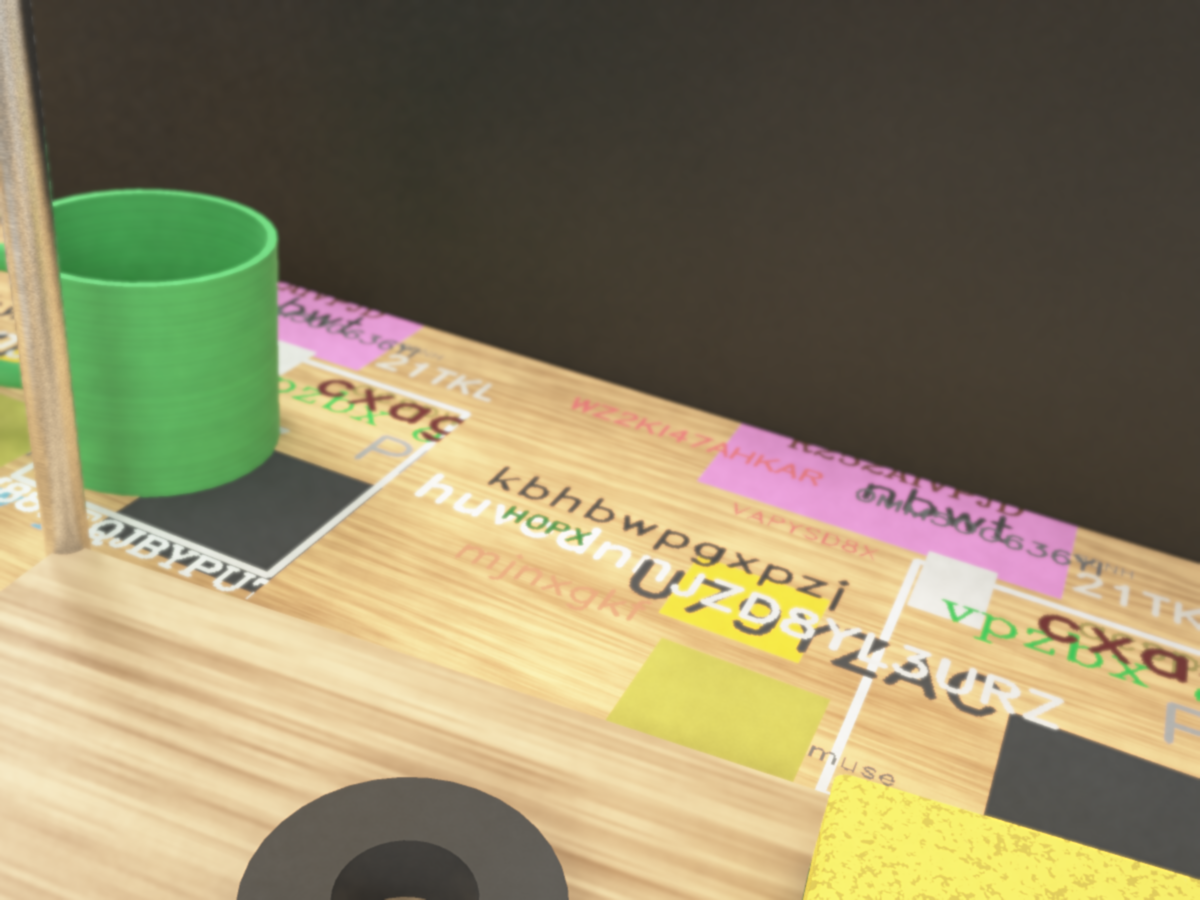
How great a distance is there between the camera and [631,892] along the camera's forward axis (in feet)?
1.01

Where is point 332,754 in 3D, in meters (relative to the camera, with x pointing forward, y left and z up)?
(0.338, 0.071, -0.080)

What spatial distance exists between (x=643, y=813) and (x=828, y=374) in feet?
0.78

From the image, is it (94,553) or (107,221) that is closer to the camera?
(94,553)

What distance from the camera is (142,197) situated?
1.570 ft

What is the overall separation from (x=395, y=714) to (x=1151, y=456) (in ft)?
0.98

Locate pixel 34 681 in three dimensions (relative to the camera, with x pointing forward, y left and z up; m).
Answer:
(0.349, 0.154, -0.063)

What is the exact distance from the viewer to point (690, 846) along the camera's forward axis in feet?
1.06

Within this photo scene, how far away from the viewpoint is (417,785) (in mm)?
306

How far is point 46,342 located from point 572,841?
0.20 m

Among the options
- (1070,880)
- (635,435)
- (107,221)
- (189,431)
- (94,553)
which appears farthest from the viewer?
(635,435)

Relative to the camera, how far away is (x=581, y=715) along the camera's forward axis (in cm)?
36.1

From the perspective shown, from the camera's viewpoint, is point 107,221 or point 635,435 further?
point 635,435

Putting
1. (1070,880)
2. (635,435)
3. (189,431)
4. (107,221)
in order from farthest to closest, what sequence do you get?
(635,435), (107,221), (189,431), (1070,880)

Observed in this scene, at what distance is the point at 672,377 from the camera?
54.7 cm

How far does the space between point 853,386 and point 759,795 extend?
0.22m

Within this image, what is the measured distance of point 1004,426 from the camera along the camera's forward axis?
1.623ft

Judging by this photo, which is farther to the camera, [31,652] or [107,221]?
[107,221]

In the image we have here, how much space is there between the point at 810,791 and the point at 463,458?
0.20m

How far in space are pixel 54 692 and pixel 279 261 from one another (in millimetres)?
305

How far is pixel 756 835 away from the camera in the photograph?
33.0 centimetres

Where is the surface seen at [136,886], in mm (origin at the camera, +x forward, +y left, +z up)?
(295, 107, -101)

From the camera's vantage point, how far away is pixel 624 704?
1.254 ft
